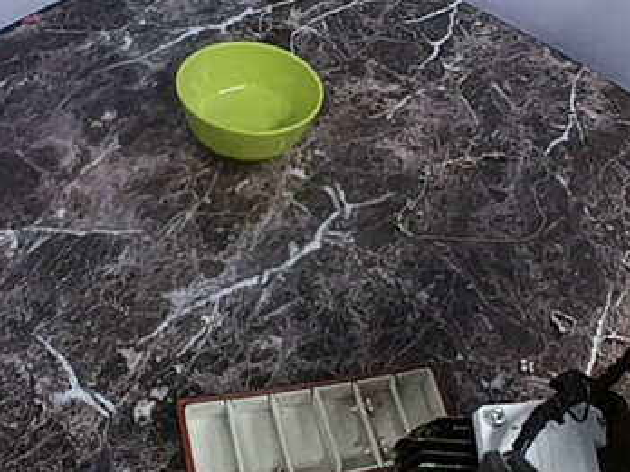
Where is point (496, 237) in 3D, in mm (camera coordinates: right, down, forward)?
(143, 3, 478)

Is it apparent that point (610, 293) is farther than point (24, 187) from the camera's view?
Yes

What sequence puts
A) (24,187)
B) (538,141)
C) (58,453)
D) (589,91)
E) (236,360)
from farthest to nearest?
(589,91)
(538,141)
(24,187)
(236,360)
(58,453)

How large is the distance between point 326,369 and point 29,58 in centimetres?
38.7

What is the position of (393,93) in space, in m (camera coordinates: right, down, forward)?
(0.075, -0.134, 0.573)

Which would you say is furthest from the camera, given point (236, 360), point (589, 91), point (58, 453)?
point (589, 91)

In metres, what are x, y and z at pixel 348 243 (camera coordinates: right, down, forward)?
(0.024, 0.005, 0.450)

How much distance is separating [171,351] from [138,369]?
0.023 metres

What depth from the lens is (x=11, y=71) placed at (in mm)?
500

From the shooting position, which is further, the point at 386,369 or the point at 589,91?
the point at 589,91

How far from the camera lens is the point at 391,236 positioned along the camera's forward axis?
0.462 metres

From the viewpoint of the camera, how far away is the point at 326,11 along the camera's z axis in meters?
0.645

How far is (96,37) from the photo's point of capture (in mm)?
552

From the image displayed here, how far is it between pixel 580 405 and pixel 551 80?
481mm

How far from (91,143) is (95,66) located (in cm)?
10.3

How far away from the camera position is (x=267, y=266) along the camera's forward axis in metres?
0.425

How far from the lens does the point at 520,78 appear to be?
63.1cm

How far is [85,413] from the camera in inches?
13.22

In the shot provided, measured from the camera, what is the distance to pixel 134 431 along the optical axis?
336 mm

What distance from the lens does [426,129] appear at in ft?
1.796

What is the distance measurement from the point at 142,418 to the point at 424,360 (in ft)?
0.595

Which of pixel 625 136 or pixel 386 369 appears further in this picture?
pixel 625 136

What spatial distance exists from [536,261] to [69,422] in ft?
1.163
